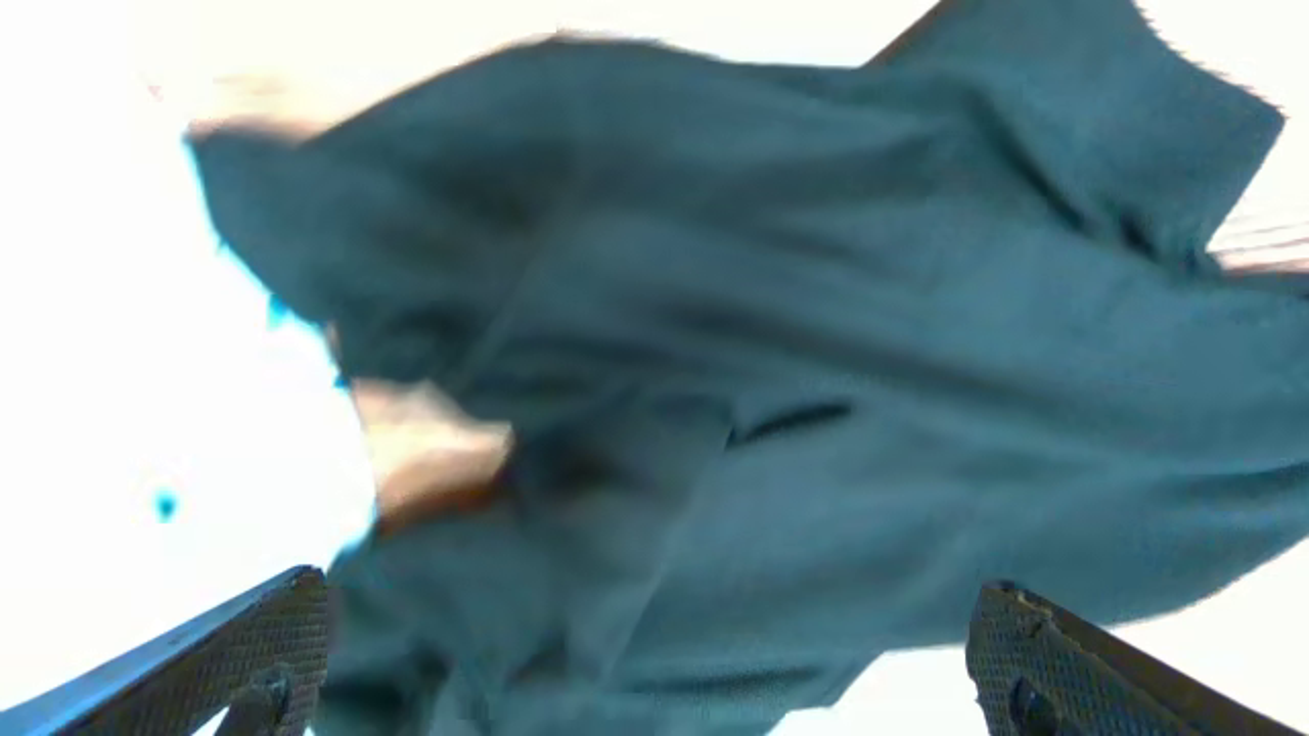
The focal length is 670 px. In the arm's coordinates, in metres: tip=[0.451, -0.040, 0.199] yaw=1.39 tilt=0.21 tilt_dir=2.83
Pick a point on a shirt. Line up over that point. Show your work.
Shirt: at (821, 369)
Spot straight below the gripper: (642, 331)
Gap right in the picture ~ 0.081 m
Gap up in the picture ~ -0.017 m
Picture right, in the arm's axes = (cos(yaw), sin(yaw)) = (cos(1.39), sin(1.39)) = (0.180, 0.984)
Picture up, in the arm's axes = (-sin(yaw), cos(yaw)) = (-0.984, 0.180)
Move = gap right * picture right + gap up * picture up = 0.081 * (0.180, 0.984) + (-0.017) * (-0.984, 0.180) = (0.031, 0.077) m
Goal = tip + move = (0.451, -0.040) + (0.031, 0.077) = (0.482, 0.037) m
Length of the move = sqrt(0.031**2 + 0.077**2) = 0.083 m
Lined up before the move (within 0.02 m)? 0.083 >= 0.02, so no
